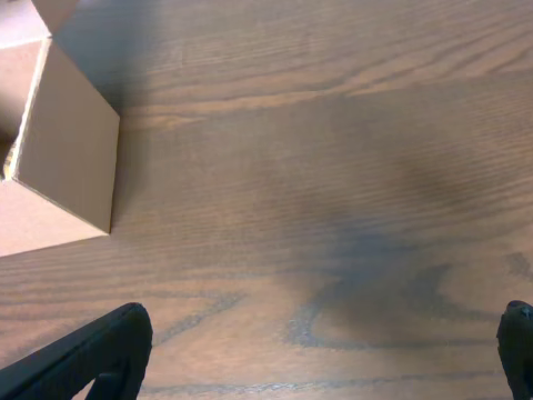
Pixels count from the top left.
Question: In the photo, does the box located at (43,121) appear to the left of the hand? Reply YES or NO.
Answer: YES.

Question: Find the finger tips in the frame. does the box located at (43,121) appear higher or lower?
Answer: Higher.

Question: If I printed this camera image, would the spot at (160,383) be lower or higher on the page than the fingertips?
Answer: Lower.

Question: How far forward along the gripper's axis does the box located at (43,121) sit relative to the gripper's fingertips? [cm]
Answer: Roughly 18.2 centimetres.

